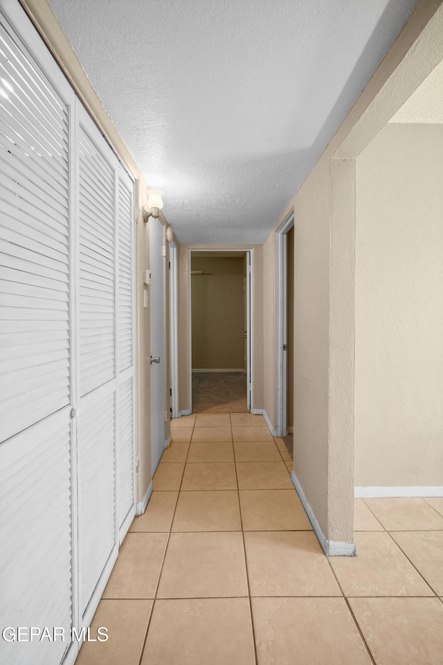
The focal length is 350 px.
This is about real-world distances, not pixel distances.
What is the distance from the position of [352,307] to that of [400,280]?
817 millimetres

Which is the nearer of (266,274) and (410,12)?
(410,12)

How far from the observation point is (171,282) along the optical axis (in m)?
4.06

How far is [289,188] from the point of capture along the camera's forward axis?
245cm

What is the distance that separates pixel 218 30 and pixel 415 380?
91.1 inches

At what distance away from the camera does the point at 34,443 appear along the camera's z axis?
3.24 ft

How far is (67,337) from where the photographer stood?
1.23 metres

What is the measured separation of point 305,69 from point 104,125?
0.89 meters

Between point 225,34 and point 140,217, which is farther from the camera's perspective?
point 140,217

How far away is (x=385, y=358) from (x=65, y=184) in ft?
7.21

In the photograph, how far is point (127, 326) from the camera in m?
2.02

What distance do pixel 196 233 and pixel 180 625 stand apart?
3.32m

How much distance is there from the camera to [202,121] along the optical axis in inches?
62.7

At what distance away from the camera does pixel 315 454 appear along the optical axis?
2090 millimetres

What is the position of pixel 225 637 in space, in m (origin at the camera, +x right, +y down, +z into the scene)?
(0.02, 1.20, 1.36)

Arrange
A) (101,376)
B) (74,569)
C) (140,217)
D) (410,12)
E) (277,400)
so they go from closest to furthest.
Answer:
(410,12), (74,569), (101,376), (140,217), (277,400)

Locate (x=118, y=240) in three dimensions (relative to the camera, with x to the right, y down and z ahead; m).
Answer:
(-0.54, -0.48, 1.79)

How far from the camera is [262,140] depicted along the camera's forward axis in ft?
5.80

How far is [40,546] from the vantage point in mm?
1013

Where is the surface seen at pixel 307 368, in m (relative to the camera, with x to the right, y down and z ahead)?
(0.57, 0.24, 2.28)

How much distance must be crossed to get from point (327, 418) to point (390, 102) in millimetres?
1445

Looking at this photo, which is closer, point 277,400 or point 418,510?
point 418,510

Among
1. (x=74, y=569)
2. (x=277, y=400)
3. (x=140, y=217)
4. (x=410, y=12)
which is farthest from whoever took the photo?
(x=277, y=400)
